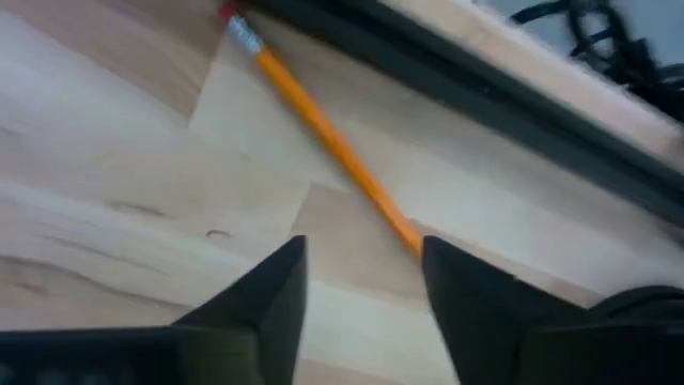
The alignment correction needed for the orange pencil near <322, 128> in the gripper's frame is 0.02 m to the left and 0.03 m up.
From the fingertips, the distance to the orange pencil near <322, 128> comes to 0.06 m.
